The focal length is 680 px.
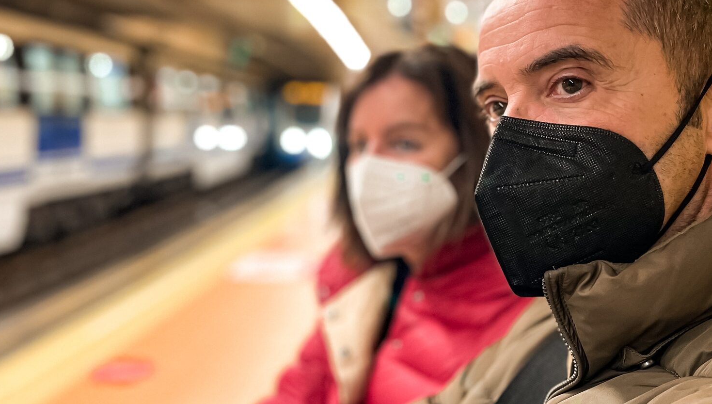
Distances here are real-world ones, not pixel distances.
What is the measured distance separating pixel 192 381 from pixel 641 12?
8.04 ft

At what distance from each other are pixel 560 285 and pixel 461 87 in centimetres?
123

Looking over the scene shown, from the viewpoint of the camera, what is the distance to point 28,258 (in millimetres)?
6666

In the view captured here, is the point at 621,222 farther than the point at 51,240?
No

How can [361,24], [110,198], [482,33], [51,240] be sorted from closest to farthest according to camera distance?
[482,33] < [361,24] < [51,240] < [110,198]

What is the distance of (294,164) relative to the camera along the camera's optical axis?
20.7 m

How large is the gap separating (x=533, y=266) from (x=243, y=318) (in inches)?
126

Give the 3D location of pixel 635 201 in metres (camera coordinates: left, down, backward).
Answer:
(-0.44, 0.00, -1.08)

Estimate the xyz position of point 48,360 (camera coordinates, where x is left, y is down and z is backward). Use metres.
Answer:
(1.61, 0.83, -3.56)

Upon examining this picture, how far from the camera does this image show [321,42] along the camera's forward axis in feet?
37.6

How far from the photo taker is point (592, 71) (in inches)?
44.2

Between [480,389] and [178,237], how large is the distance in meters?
7.64

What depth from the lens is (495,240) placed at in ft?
3.89

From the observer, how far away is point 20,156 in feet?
20.5

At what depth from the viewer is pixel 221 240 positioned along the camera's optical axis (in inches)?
303

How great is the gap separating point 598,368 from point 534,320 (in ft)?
1.54

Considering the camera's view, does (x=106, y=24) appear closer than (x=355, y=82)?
No

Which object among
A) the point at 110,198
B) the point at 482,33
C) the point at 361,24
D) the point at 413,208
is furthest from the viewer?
the point at 110,198

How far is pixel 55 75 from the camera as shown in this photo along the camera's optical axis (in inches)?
279

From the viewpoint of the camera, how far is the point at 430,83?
2175mm

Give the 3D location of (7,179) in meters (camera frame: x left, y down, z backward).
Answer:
(3.07, -0.20, -6.06)

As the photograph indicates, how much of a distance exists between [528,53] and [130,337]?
322 centimetres

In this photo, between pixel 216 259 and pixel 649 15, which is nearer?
pixel 649 15
